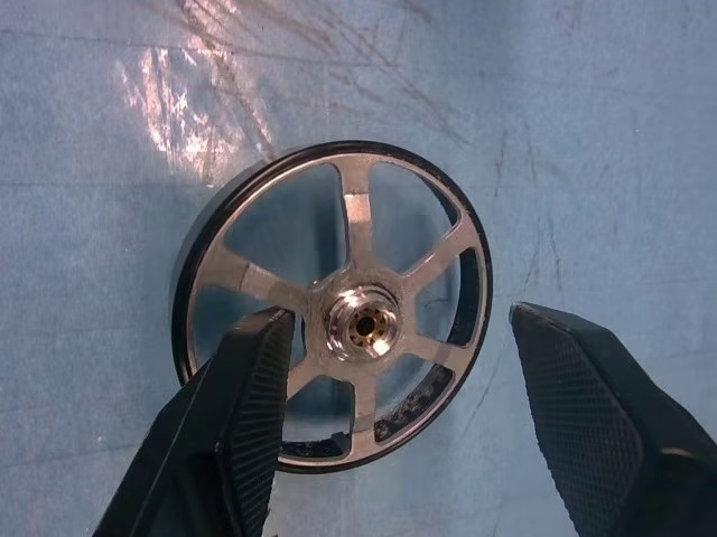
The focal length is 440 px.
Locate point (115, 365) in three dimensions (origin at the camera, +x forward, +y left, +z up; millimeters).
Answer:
(116, 63, -25)

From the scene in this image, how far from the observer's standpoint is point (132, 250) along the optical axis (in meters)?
0.114

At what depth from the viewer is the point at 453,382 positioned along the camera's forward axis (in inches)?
5.50

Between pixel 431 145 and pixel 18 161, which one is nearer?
pixel 18 161

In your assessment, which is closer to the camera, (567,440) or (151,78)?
(567,440)

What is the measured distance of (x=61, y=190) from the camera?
0.108 metres

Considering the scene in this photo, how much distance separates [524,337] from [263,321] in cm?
5.6

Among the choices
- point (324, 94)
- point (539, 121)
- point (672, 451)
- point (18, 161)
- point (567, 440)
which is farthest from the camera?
point (539, 121)

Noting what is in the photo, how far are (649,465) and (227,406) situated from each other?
5.9 centimetres

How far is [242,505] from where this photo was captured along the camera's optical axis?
2.60 inches

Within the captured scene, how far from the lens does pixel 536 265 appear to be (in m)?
0.164

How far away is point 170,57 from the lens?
11.5cm

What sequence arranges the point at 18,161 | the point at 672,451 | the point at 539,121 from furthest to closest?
1. the point at 539,121
2. the point at 18,161
3. the point at 672,451

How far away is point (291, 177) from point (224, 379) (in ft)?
0.179

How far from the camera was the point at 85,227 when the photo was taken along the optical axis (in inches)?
4.35

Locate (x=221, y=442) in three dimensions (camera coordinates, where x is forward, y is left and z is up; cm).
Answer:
(6.0, 1.8, -2.4)

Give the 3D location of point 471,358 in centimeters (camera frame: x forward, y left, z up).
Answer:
(14.1, -3.7, -2.8)

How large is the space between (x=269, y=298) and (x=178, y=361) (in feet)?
0.093

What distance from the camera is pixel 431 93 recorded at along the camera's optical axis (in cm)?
14.2

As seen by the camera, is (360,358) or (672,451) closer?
(672,451)

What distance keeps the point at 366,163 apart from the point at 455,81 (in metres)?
0.056

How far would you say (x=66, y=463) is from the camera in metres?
0.114
